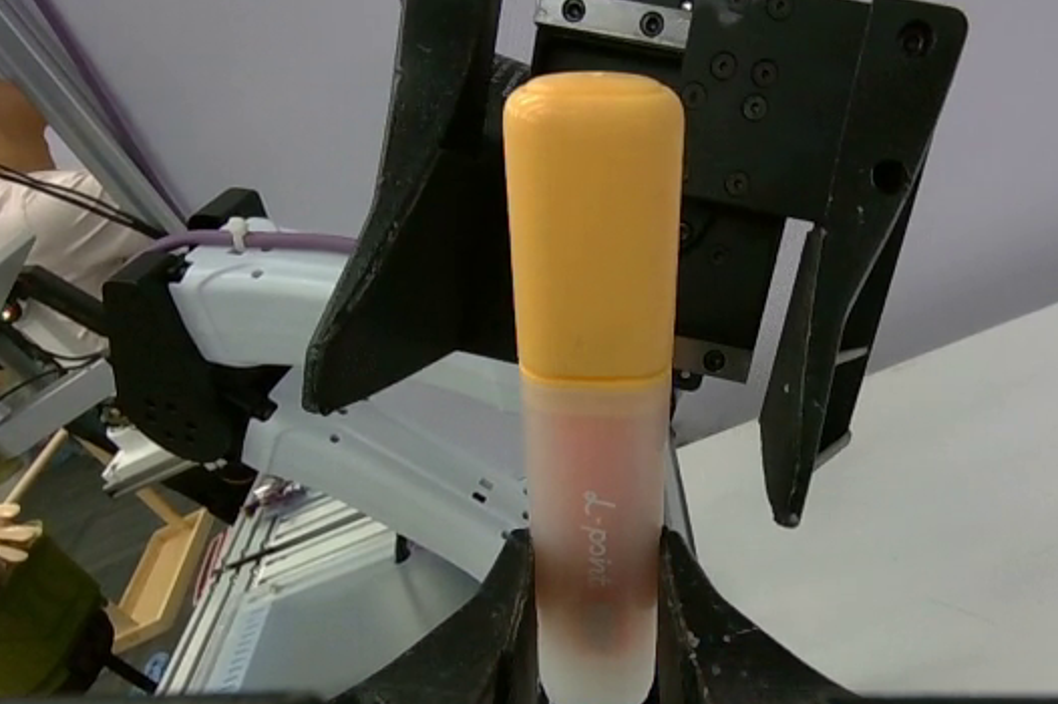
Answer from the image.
The estimate for the length of the orange-yellow cap near (590,137) is 0.040 meters.
To grasp the orange-yellow cap near (590,137), the gripper must open about 0.022 meters.
The estimated depth of the orange-yellow cap near (590,137) from the camera is 0.096 meters.
